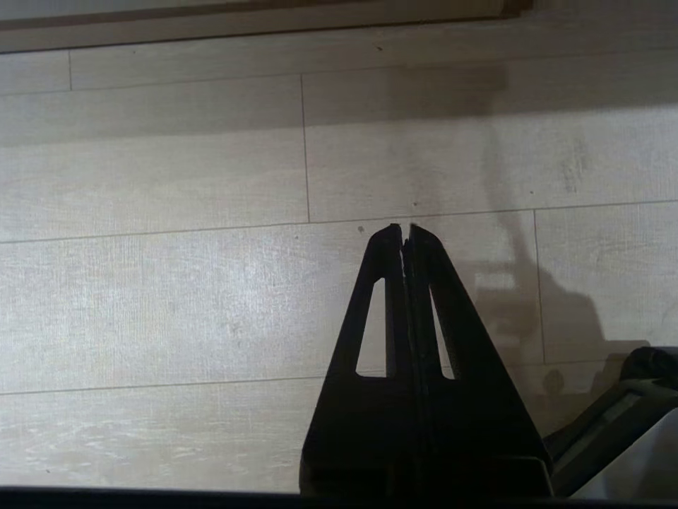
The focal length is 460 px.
Operator: Estimate depth: the spot at (470, 209). Use metres.
Robot: 0.574 meters
Operator: What's the distance to the spot at (586, 326) from the camera position? Use metres.
Robot: 0.557 meters
Operator: Give me the depth of the spot at (280, 183). Use metres.
Robot: 0.593 meters
Operator: What is the distance between the spot at (271, 353) and the spot at (340, 66), measured point to point? Use metres.
Robot: 0.377 meters
